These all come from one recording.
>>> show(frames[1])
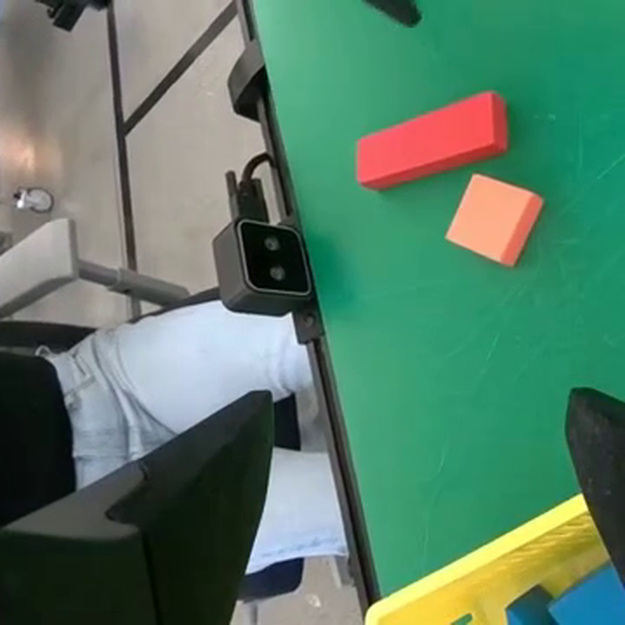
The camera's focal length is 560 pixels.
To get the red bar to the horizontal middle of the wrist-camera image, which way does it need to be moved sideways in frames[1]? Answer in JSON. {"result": "left"}
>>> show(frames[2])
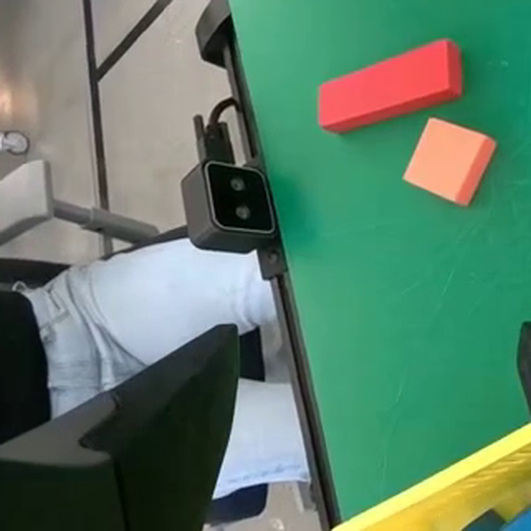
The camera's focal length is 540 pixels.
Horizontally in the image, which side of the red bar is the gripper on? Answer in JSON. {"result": "left"}
